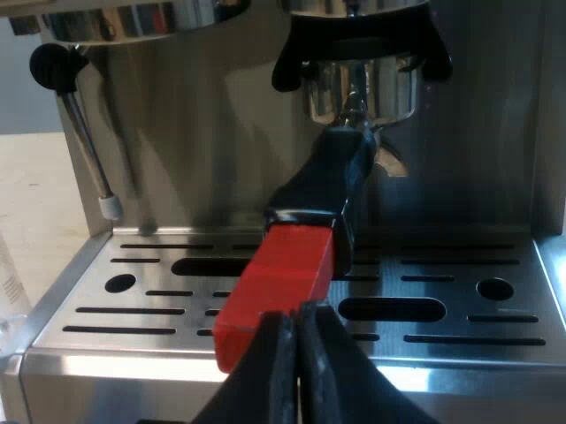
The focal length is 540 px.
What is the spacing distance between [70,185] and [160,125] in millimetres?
289

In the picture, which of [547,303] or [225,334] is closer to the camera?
[225,334]

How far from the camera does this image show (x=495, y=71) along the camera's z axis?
295mm

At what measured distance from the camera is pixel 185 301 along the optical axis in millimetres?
316

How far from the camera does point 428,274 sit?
0.314 m

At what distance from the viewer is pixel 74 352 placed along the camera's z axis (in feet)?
0.956

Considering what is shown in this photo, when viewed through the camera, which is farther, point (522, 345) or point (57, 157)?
point (57, 157)

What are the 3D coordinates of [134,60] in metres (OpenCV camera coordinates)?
(-0.094, -0.097, 0.327)

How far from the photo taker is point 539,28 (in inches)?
11.17

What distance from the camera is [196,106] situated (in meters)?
0.333

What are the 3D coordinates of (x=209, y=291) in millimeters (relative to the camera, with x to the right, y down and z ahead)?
(-49, 42, 322)

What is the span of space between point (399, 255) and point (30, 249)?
337mm

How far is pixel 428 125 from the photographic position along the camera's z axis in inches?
12.38

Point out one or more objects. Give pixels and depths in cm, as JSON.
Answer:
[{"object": "handle", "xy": [323, 190], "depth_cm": 18.9}, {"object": "steam wand", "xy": [84, 150], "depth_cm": 34.3}, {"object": "metal holder", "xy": [361, 88], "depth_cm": 24.0}, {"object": "espresso machine", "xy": [195, 132], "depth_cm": 34.2}]

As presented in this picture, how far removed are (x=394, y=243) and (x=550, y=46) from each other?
13.9 cm

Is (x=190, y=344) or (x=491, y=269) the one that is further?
(x=491, y=269)

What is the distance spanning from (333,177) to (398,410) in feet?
0.437

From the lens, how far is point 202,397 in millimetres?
276
